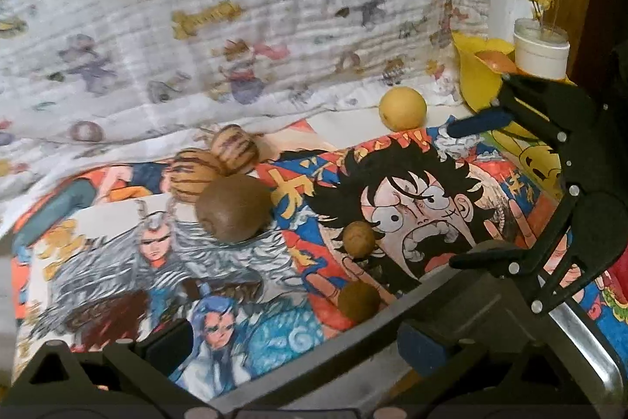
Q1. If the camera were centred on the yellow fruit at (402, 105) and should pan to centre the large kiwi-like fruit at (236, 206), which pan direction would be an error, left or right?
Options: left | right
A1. right

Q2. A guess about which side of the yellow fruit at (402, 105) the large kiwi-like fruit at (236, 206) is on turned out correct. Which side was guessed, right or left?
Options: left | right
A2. left

